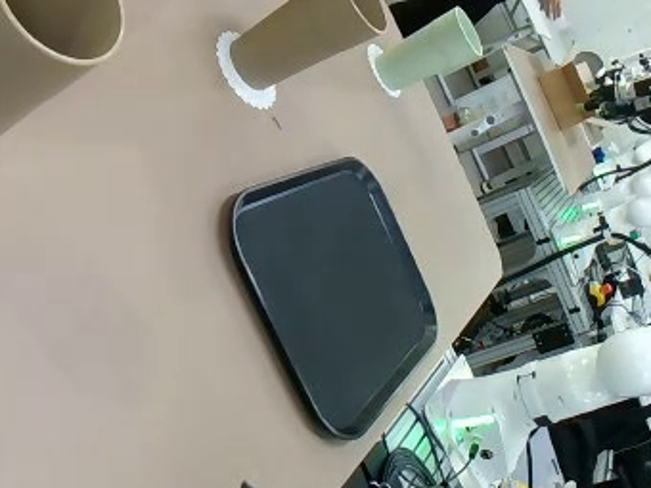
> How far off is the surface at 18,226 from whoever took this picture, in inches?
Depth: 17.4 inches.
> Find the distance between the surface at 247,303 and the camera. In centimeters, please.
I'd say 62.0 centimeters.
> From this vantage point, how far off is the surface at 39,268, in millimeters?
Maybe 447 millimeters.
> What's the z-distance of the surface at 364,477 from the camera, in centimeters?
It's roughly 90.6 centimeters from the lens.
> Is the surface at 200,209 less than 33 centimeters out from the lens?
No.
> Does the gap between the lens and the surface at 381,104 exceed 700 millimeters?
Yes.
